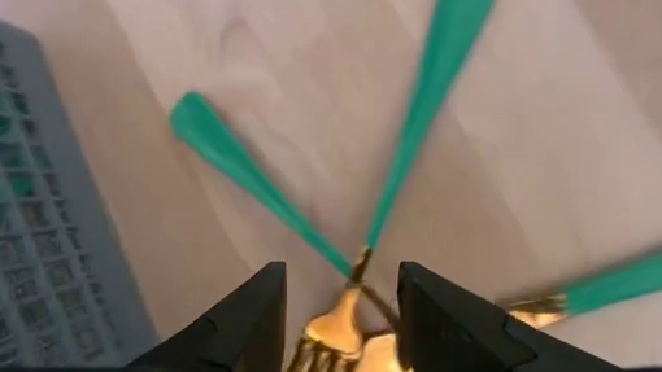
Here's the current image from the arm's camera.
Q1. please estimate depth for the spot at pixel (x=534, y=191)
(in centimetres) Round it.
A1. 13 cm.

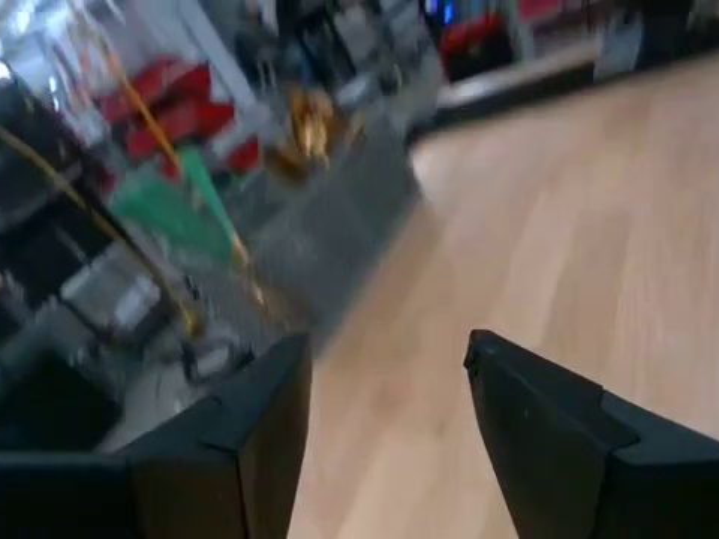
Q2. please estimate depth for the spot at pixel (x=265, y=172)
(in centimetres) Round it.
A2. 52 cm.

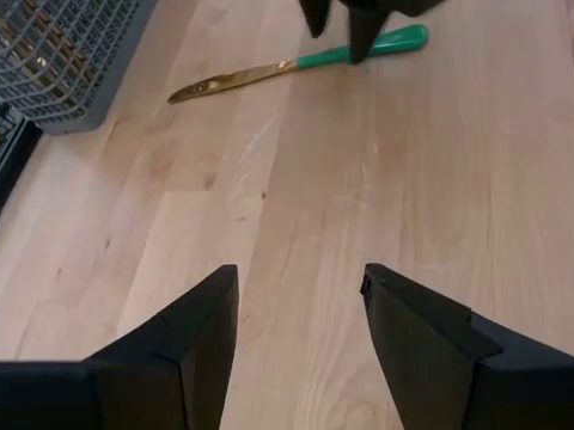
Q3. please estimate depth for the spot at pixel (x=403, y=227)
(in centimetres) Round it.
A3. 23 cm.

